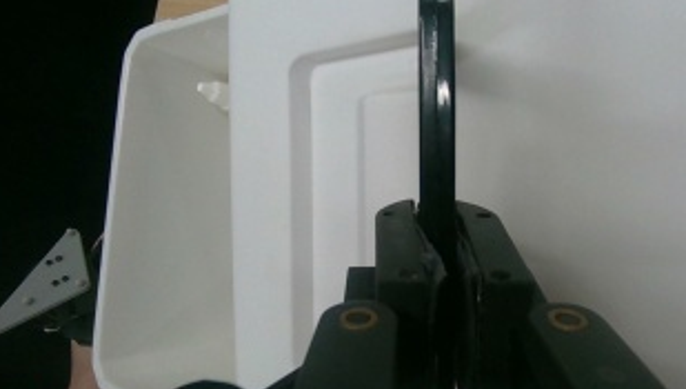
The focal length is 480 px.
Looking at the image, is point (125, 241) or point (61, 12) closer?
point (125, 241)

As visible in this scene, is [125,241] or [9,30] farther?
[9,30]

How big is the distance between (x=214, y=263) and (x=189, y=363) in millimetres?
77

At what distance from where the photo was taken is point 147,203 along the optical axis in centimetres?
35.8

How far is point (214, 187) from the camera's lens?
39.2cm

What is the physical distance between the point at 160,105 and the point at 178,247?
105 mm

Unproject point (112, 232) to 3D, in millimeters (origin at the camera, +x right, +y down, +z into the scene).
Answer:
(-155, 26, 342)

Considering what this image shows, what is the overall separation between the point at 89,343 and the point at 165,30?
0.882 ft

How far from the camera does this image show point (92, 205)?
1085 millimetres

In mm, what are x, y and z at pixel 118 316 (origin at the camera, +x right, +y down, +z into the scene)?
(-153, 85, 346)

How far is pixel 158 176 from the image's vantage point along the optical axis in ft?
1.194

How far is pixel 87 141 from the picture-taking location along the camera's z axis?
105.0cm

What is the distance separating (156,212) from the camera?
363mm

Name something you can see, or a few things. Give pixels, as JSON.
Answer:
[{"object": "lid", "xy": [642, 170]}, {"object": "thin handle", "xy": [434, 90]}]

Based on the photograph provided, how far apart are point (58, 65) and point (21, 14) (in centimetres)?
9.8

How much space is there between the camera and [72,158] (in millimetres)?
1041

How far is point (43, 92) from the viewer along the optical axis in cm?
98.5

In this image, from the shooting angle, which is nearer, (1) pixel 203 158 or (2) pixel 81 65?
(1) pixel 203 158
